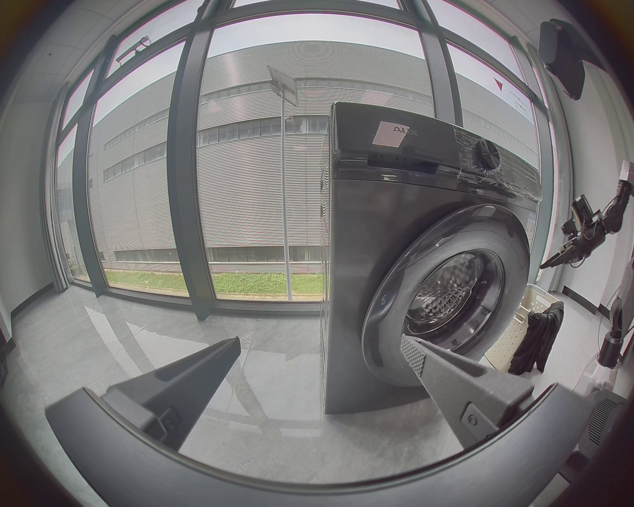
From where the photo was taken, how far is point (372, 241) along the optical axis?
0.861ft

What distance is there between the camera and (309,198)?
88.1 cm

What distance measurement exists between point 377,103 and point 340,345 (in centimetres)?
110.7

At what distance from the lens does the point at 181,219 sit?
739 mm

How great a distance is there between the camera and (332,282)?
0.287m

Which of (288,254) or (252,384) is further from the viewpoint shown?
(288,254)

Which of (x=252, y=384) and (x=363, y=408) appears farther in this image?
(x=252, y=384)

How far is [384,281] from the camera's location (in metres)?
0.254

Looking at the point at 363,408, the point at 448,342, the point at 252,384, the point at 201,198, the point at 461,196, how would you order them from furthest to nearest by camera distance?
the point at 201,198, the point at 252,384, the point at 363,408, the point at 448,342, the point at 461,196

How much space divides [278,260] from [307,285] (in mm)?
235

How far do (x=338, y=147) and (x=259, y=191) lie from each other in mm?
756

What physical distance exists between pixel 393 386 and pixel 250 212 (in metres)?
0.986

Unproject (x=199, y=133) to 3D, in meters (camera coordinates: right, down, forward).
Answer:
(-0.666, -0.688, 0.734)

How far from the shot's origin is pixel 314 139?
0.783 metres

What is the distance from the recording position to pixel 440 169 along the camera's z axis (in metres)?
0.219

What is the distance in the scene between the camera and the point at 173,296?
1.048 metres

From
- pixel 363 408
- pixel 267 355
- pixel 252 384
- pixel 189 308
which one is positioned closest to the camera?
pixel 363 408

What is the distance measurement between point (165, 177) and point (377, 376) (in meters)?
1.384

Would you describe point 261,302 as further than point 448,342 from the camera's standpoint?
Yes

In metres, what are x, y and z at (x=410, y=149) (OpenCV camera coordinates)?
(0.140, -0.154, 0.210)

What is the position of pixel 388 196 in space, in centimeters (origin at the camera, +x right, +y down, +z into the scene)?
(10.9, -8.6, 23.9)

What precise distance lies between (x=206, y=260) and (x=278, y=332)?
0.625 m

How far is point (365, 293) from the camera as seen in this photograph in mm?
292
